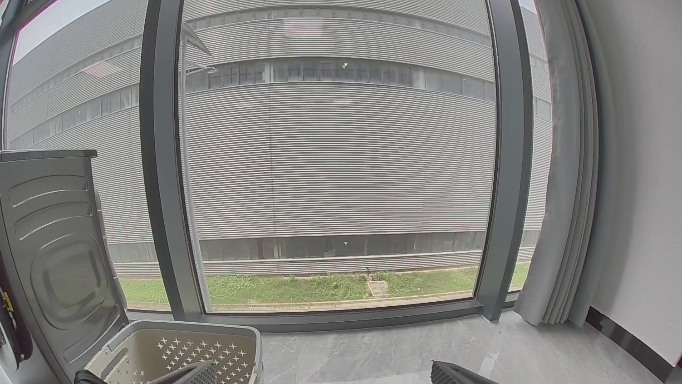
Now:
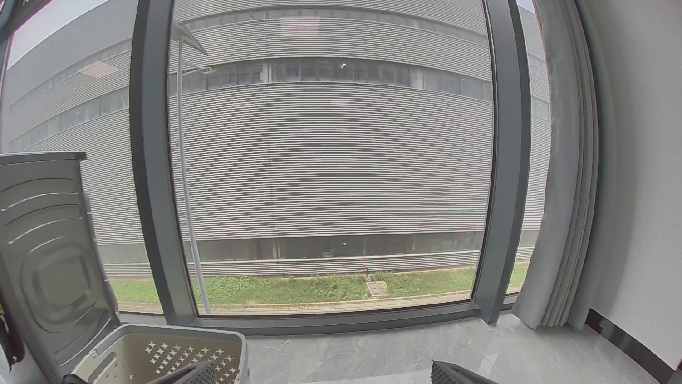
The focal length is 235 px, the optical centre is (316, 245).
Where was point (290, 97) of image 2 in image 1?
[299, 97]
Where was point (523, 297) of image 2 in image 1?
[525, 295]
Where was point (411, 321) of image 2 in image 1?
[415, 319]
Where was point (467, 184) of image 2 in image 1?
[470, 184]
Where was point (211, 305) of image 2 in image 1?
[213, 304]
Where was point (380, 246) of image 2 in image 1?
[385, 244]
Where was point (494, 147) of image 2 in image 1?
[497, 148]
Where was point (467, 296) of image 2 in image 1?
[469, 294]
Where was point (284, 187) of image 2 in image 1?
[292, 185]
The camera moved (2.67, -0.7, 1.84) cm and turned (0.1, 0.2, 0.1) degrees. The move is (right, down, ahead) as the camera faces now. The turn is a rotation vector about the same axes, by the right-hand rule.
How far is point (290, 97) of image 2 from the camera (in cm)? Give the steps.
Match in image 1: (299, 97)
Lens distortion: too large to triangulate
Depth by eye ≈ 78.8 cm
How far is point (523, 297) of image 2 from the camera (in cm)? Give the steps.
Match in image 1: (525, 295)
Lens distortion: too large to triangulate
Depth by eye ≈ 90.5 cm
